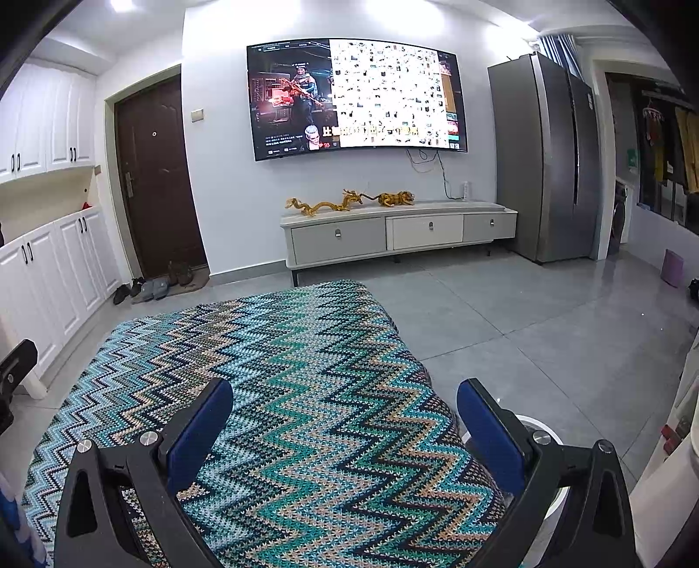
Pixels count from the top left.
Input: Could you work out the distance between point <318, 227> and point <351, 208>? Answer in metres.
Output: 0.31 metres
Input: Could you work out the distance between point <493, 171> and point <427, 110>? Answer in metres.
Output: 0.82 metres
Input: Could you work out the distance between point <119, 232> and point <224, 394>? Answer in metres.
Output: 2.64 metres
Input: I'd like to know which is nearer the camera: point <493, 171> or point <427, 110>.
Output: point <427, 110>
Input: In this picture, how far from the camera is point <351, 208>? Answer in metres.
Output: 1.67 metres
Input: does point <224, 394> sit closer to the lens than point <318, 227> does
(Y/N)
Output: Y
